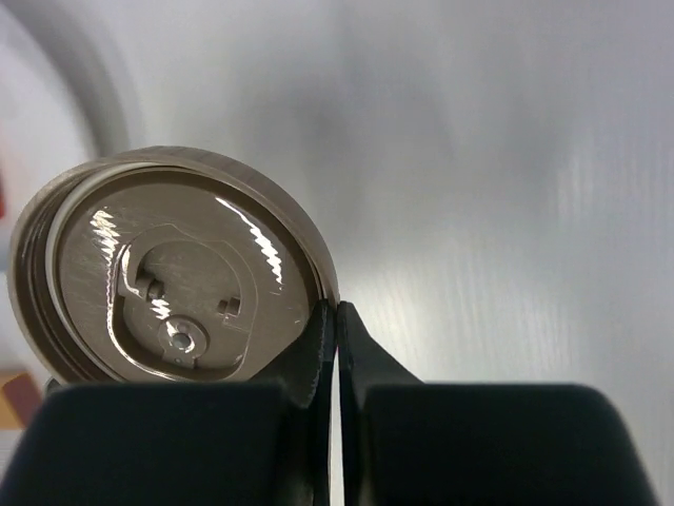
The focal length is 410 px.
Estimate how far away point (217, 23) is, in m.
0.206
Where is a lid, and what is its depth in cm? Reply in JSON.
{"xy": [179, 268], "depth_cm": 14.7}
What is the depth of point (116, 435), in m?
0.032
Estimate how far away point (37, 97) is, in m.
0.271
